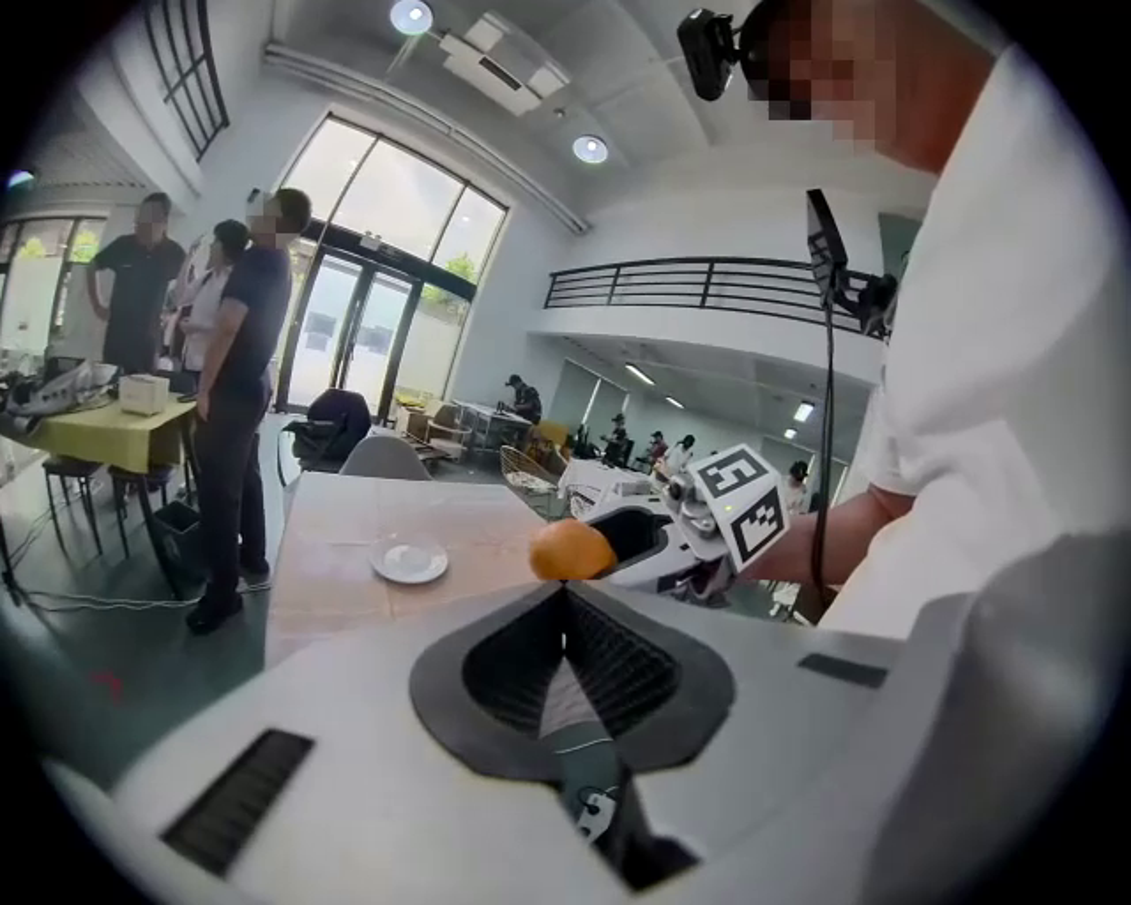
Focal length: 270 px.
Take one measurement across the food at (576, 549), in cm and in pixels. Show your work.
Actual size: about 6.6 cm
Opposite edges: (531, 549), (612, 549)
Size in pixels = 612 - 531 = 81 px
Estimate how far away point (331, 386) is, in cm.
324.7
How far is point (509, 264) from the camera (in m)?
4.237
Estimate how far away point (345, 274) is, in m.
2.832
